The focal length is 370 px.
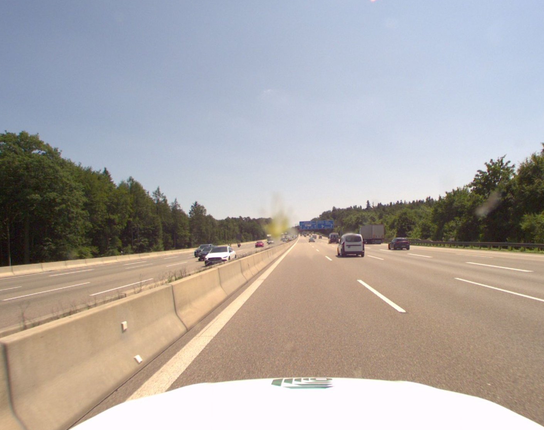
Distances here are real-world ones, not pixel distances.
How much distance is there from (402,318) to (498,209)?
151 feet

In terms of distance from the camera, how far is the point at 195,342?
5.54 m

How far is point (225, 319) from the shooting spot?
714cm

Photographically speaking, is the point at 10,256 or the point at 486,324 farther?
the point at 10,256

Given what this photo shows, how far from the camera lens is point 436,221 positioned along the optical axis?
67.2 m

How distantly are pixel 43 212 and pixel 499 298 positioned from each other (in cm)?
6551

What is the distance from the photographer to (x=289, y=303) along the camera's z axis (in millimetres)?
8653

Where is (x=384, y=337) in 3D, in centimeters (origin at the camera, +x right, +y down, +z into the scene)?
(172, 183, 542)

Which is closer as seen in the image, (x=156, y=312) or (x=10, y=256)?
(x=156, y=312)

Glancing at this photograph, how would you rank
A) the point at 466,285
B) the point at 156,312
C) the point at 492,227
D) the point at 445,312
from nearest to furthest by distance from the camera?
the point at 156,312 < the point at 445,312 < the point at 466,285 < the point at 492,227

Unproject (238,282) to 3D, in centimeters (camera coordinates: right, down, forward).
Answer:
(-99, 215, 1185)

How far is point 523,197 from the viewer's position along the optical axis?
42.2m

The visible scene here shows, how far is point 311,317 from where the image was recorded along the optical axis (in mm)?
7034

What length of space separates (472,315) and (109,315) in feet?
20.6

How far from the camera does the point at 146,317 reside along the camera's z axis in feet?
17.0

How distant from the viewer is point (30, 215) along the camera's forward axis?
65931 mm

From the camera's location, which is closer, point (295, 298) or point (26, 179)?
point (295, 298)

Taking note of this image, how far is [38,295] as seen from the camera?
16008 millimetres

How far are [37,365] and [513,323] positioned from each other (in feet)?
22.2

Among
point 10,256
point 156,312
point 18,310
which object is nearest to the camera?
point 156,312

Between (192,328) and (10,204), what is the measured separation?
8403 centimetres

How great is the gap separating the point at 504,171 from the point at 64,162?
240ft

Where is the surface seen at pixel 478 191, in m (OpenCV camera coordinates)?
(31.04, -3.43, 53.79)
